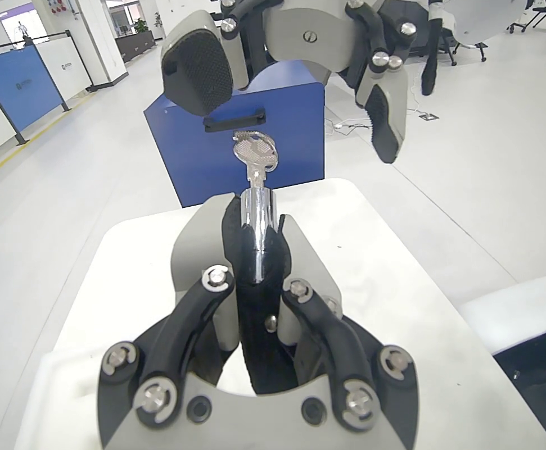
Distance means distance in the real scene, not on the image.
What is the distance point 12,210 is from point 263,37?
9.020 feet

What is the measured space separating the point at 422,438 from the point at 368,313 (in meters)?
0.151

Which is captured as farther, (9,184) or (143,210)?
(9,184)

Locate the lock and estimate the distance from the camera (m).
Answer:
[256, 235], 0.119 m

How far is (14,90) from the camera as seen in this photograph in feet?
10.402

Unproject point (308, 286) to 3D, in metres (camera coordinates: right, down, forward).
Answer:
(0.012, 0.021, 0.094)

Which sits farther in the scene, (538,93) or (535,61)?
(535,61)

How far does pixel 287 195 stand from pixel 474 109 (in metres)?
2.604

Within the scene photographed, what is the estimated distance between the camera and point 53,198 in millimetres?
2015

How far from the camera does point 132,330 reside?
0.406 m

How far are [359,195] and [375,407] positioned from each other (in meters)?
0.581

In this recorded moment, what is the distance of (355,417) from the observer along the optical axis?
58 millimetres

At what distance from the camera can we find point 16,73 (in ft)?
10.485

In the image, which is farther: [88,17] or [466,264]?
[88,17]

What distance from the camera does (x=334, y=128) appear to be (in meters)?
2.348

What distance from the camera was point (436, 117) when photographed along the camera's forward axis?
91.11 inches

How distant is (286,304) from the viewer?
0.088 m

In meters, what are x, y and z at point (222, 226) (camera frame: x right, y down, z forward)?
(-0.021, 0.000, 0.109)

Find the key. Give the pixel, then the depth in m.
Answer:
(253, 153), 0.147 m
